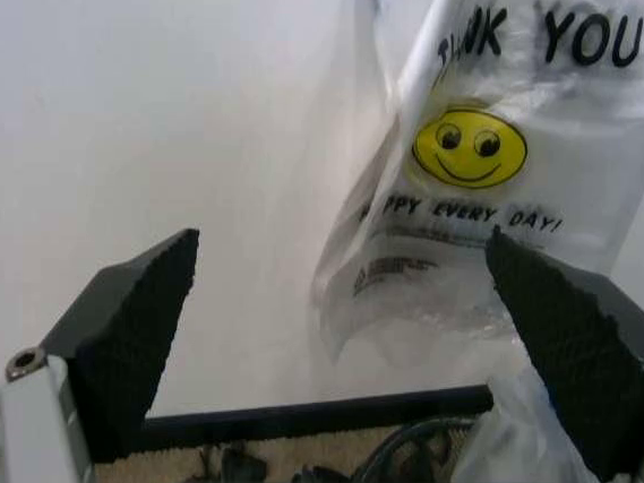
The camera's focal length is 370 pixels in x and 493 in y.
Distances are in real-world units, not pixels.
**Question:** How much distance lies between point x=633, y=75 and point x=58, y=181, point to point?
**Answer:** 533 mm

**Question:** What's the spatial distance between point x=311, y=210 and point x=490, y=134?
**Answer:** 189 mm

**Question:** Distance from camera: which is greater, point x=19, y=439 or point x=633, y=75?
**Answer:** point x=633, y=75

**Question:** How far away does point x=29, y=120 sit from the point where this was shot?
**Answer:** 322 mm

**Question:** Does point x=311, y=210 sit beyond the 300 mm mark from the camera? Answer yes or no.
**Answer:** yes

**Question:** Estimate, in the real 3D scene, the distance from point x=29, y=120 to point x=572, y=179.
**Answer:** 517 mm

